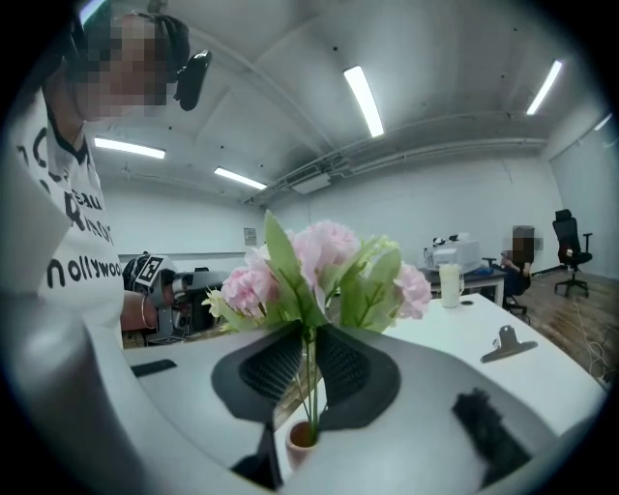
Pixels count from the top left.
dist the spot at (267, 176) to the spot at (252, 166) (m)	0.6
nearer to lens (the spot at (343, 182) / the spot at (238, 234))	spot at (343, 182)
the spot at (240, 141) z-depth (m)	2.4
